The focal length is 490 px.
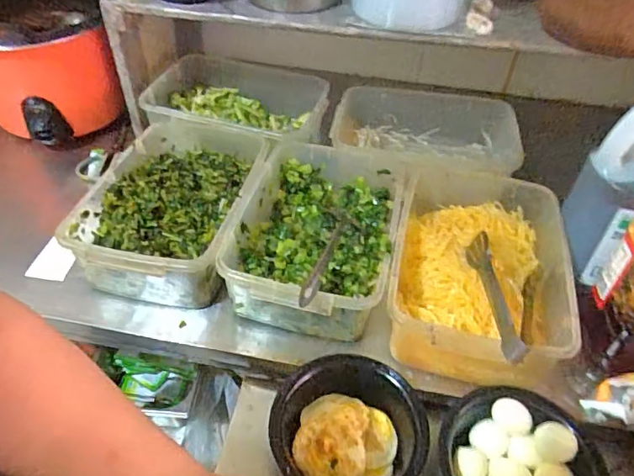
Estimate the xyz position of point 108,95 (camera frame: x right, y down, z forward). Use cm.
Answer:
(-36.4, -24.9, 85.3)

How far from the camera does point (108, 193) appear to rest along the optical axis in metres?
0.685

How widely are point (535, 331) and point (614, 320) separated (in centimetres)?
8.8

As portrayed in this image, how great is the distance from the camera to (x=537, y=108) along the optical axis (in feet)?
3.285

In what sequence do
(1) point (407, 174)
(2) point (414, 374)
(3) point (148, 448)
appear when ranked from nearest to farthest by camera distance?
(3) point (148, 448)
(2) point (414, 374)
(1) point (407, 174)

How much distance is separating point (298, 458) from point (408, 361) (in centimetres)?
17.0

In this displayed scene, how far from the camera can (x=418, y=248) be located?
2.164 feet

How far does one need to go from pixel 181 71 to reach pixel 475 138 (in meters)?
0.558

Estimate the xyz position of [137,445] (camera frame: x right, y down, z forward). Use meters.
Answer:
(-0.122, 0.141, 0.331)

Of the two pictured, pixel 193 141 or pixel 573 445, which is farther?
pixel 193 141

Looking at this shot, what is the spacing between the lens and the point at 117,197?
685mm

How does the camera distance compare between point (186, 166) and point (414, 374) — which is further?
point (186, 166)

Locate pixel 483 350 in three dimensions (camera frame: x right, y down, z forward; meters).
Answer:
(0.175, 0.118, 0.511)

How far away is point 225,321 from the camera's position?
2.110 feet

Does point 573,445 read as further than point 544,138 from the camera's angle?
No

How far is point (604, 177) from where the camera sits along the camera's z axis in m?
0.588

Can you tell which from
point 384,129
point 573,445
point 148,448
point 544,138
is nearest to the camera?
point 148,448

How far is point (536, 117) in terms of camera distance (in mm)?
1020

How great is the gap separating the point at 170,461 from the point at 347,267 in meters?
0.365

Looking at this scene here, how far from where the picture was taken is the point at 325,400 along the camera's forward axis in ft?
1.896

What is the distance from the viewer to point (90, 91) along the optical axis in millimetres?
844

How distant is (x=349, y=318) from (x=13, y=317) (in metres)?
0.354

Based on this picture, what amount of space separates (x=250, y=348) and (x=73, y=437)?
313mm
